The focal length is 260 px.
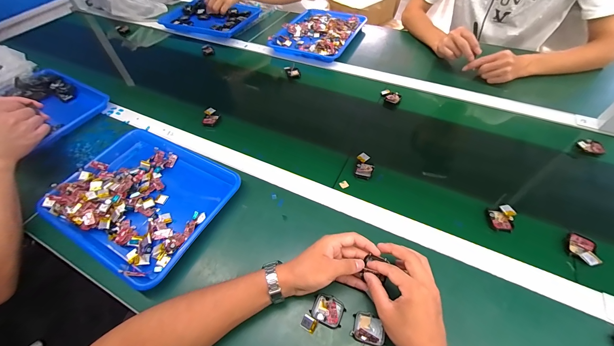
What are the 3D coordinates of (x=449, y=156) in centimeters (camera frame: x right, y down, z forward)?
(55.4, -6.2, 101.5)

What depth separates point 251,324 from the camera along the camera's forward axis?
1.246 feet

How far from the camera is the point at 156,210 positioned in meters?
0.502

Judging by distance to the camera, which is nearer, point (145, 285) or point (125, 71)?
point (145, 285)

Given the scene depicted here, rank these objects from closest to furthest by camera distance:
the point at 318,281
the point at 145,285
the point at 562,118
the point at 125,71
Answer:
the point at 318,281 < the point at 145,285 < the point at 562,118 < the point at 125,71

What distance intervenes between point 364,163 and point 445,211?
0.176m

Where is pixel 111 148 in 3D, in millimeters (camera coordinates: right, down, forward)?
(-434, -54, 580)

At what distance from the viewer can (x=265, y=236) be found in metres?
0.471

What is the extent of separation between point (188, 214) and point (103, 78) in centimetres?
108.8

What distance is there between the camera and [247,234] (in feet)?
1.561

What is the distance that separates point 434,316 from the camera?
12.10 inches

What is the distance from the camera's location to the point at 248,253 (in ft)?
1.486

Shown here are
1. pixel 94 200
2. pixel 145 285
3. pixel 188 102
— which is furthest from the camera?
pixel 188 102

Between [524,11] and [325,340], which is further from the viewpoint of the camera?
[524,11]

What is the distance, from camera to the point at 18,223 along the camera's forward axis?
18.62 inches

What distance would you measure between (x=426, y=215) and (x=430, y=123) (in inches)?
25.48

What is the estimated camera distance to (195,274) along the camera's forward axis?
433 mm

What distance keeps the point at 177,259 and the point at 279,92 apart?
3.720ft

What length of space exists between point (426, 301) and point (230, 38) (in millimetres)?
921

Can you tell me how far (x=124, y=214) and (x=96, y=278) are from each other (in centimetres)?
15.7

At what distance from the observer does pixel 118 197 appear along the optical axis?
50.4 cm

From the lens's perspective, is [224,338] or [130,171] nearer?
[224,338]

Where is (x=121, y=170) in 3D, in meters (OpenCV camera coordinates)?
(-0.392, -0.006, 0.551)
